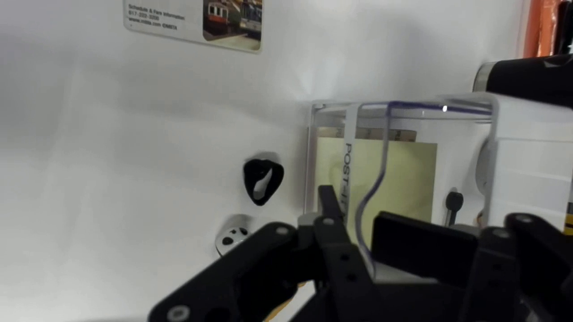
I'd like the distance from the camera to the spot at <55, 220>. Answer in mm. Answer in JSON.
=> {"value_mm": 171}
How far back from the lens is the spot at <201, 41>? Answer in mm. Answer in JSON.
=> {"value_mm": 198}
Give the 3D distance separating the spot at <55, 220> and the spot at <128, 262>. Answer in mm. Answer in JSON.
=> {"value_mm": 46}
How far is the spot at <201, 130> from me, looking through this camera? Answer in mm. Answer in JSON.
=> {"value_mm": 207}
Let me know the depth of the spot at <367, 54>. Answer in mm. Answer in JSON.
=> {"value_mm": 278}
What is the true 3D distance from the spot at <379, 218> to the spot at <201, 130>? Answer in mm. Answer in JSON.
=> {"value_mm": 123}
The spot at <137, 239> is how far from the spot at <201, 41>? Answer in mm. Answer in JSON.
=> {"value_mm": 125}
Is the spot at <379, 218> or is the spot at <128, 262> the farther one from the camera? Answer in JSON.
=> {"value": "spot at <128, 262>"}
